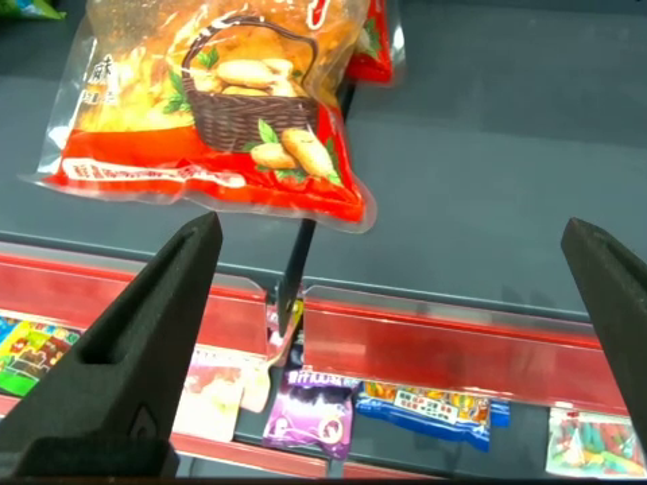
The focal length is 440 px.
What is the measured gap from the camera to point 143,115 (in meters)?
0.224

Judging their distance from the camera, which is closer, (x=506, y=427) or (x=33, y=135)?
(x=33, y=135)

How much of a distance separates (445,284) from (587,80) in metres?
0.207

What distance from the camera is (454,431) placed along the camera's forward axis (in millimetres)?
499

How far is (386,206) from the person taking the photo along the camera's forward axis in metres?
0.229

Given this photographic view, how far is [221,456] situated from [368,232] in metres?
0.495

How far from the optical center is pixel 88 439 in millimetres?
66

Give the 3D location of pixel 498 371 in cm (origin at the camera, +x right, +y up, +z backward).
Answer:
(8.2, -6.0, -19.9)

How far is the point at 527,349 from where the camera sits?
18.7cm

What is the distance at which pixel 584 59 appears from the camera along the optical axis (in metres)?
0.307

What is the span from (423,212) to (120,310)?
0.167 m

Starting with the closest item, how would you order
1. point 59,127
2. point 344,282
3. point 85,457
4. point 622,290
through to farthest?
point 85,457, point 622,290, point 344,282, point 59,127

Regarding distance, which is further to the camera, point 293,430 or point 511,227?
point 293,430

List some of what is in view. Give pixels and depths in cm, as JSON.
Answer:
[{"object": "snack bag", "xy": [221, 108], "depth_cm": 20.9}, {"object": "red price rail", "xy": [444, 344], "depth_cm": 19.7}]

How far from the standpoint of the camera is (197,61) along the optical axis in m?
0.210

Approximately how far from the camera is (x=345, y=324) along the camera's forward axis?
8.02 inches

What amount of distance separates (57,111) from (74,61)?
0.029 m

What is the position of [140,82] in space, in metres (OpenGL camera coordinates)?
(-0.088, 0.078, -0.222)
